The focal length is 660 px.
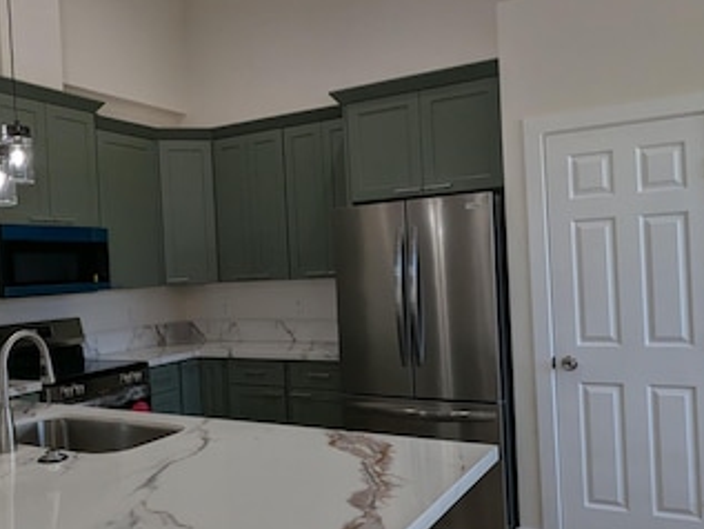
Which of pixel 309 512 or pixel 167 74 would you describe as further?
pixel 167 74

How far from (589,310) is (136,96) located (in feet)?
11.2

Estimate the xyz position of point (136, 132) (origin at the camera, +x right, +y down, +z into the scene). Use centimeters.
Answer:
(-150, -91, 452)

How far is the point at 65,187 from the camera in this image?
3901mm

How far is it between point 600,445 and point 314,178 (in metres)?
2.41

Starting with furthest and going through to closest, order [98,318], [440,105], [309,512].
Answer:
[98,318]
[440,105]
[309,512]

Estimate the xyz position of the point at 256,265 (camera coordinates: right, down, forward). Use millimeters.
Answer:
(-697, 9, 4758)

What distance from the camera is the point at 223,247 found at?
488 cm

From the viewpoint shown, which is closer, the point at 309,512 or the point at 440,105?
the point at 309,512

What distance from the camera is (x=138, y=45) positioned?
481 centimetres

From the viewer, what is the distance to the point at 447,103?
3809 millimetres

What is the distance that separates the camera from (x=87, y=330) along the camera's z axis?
4.42m

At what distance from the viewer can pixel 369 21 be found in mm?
4691

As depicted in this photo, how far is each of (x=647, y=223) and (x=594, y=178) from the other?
320 mm

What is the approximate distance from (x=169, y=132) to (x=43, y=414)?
9.30ft

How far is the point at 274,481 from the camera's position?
156cm

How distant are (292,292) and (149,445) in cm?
307

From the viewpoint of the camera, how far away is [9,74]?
146 inches

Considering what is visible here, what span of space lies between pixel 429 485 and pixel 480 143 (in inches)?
101

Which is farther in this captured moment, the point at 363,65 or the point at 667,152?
the point at 363,65

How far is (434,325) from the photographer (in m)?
3.59

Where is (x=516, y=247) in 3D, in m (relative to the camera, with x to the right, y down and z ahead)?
(0.84, -0.08, 3.48)

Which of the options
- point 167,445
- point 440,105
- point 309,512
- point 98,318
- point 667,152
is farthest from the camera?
point 98,318
